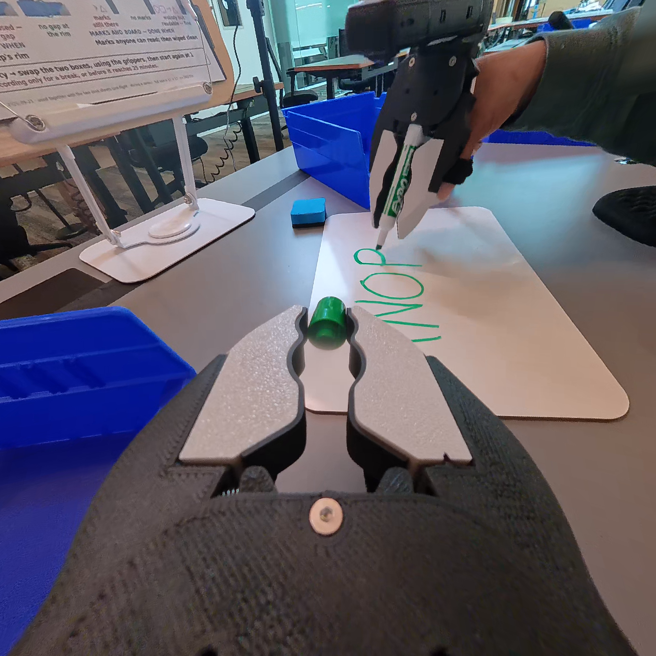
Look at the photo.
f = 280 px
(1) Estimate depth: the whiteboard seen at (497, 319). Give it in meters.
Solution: 0.246
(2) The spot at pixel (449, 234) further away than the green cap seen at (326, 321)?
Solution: yes
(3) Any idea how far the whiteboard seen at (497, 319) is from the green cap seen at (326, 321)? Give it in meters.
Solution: 0.196
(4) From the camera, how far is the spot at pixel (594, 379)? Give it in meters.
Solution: 0.198
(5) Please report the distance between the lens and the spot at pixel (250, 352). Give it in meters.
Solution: 0.096
